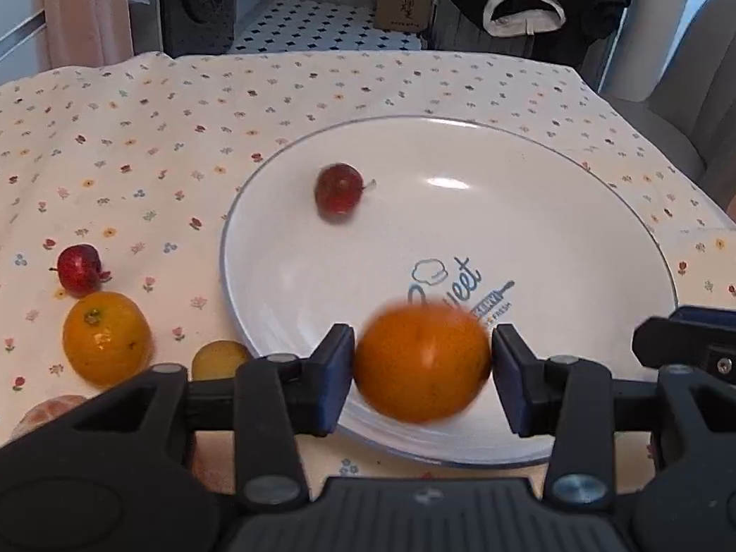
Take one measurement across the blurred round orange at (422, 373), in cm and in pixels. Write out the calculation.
True size ≈ 3.3 cm
Endpoints: (422, 301), (422, 424)
Apparent size = 424 − 301 = 123 px
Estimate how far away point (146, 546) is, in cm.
4.4
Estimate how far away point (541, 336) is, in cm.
24.0
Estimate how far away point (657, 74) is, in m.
1.178
